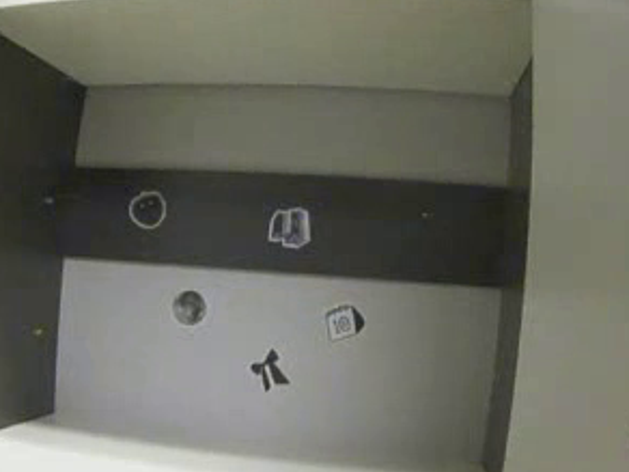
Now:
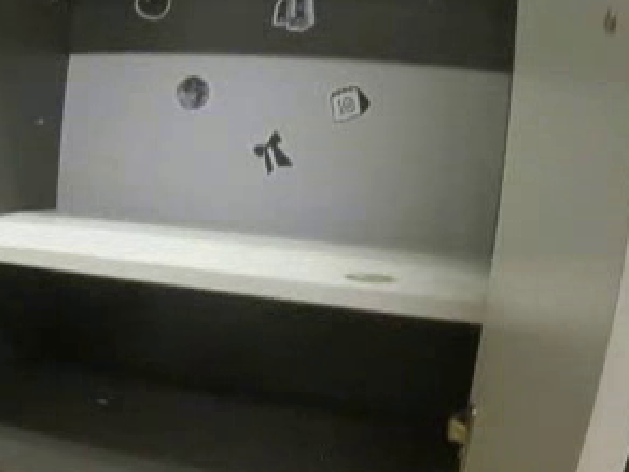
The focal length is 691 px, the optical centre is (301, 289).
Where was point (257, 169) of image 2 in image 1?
[254, 386]
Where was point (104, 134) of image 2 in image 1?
[100, 345]
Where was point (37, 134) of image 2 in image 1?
[34, 344]
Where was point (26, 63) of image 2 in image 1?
[21, 268]
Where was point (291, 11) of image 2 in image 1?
[286, 226]
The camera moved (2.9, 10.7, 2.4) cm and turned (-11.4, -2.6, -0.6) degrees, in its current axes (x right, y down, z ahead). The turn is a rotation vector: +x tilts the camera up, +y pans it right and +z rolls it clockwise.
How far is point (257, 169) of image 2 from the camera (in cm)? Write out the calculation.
Same point in image 1: (254, 386)
Lens distortion: too large to triangulate
Depth by eye ≈ 69.8 cm
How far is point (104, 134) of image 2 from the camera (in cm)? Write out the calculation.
Same point in image 1: (100, 345)
Lens distortion: too large to triangulate
Depth by eye ≈ 72.2 cm
